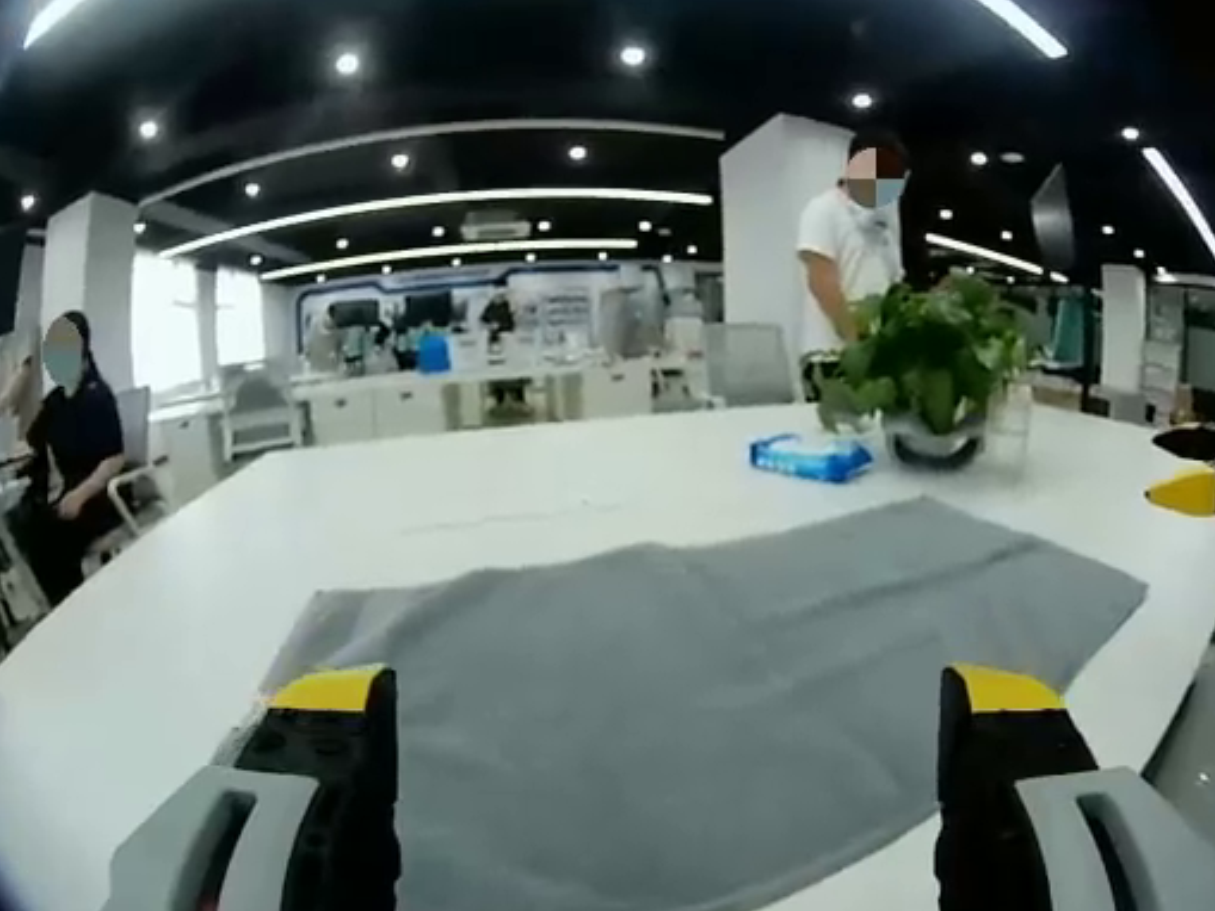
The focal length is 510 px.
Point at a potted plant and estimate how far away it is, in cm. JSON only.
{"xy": [929, 361], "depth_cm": 65.4}
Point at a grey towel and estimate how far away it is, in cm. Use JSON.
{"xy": [657, 735], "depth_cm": 24.8}
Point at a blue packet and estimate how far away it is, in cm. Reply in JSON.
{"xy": [834, 461], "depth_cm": 68.2}
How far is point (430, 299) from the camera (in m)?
5.401
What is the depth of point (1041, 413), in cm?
131.3
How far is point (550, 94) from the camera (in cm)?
305.9
